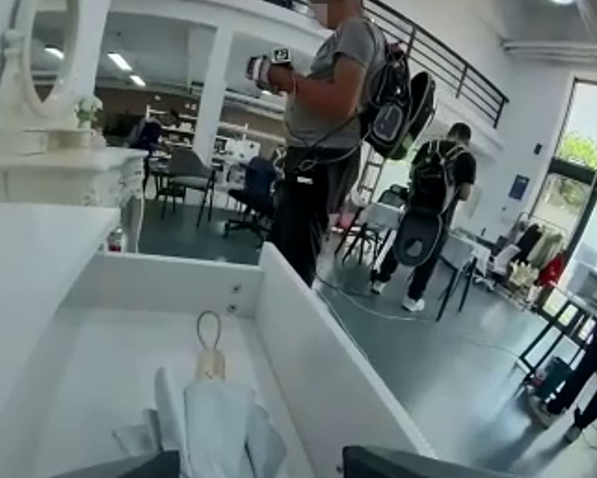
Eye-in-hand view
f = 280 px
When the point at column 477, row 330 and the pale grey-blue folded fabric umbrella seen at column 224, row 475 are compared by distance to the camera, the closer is the pale grey-blue folded fabric umbrella seen at column 224, row 475.
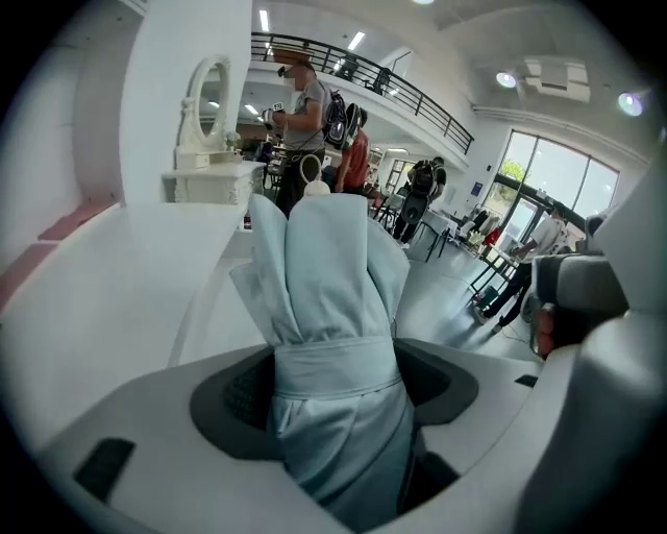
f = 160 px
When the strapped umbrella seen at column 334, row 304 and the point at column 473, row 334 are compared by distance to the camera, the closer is the strapped umbrella seen at column 334, row 304.
